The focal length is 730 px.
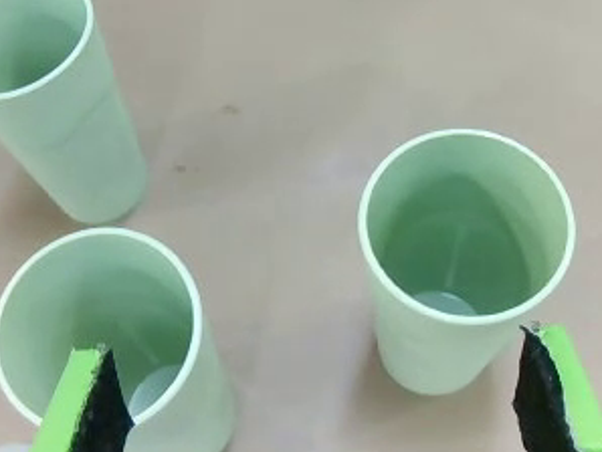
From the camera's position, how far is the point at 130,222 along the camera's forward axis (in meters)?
0.49

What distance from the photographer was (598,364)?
418 millimetres

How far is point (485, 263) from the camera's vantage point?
0.39 meters

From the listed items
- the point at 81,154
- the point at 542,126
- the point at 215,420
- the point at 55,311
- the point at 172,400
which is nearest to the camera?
the point at 172,400

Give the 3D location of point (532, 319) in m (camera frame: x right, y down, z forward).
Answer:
(0.142, 0.059, 0.435)

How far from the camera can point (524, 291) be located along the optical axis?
341 mm

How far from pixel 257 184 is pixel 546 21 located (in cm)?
26.1

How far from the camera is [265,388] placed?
43.0 centimetres

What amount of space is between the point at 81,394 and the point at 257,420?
1.030ft

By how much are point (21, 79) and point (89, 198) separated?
0.09 meters

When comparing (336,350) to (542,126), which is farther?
(542,126)

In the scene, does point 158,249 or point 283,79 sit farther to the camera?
point 283,79

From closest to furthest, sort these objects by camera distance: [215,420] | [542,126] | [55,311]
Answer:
[55,311], [215,420], [542,126]

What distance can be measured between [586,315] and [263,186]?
0.745 ft

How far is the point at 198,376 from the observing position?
29.0 centimetres

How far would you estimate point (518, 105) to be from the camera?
19.89 inches

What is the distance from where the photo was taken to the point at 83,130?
1.296 feet

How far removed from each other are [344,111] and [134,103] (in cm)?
15.7

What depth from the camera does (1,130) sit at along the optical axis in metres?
0.37

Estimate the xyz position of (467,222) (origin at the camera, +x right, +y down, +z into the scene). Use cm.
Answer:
(8.5, -0.1, 36.8)

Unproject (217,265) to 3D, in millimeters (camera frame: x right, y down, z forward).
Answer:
(-53, 26, 469)

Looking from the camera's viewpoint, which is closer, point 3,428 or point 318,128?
point 3,428

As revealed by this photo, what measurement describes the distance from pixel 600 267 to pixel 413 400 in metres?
0.15
